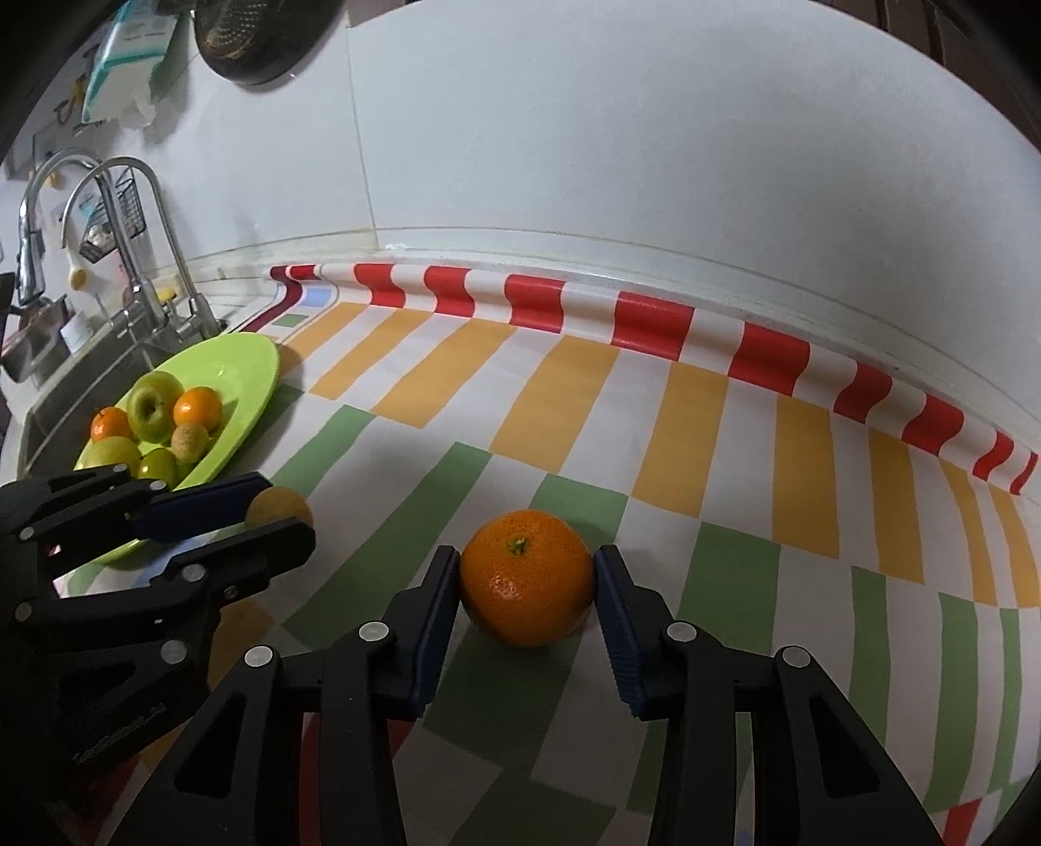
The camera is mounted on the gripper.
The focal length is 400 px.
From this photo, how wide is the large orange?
1.5 inches.
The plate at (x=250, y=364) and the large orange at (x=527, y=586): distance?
10.1 inches.
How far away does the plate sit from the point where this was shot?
9.2 inches.
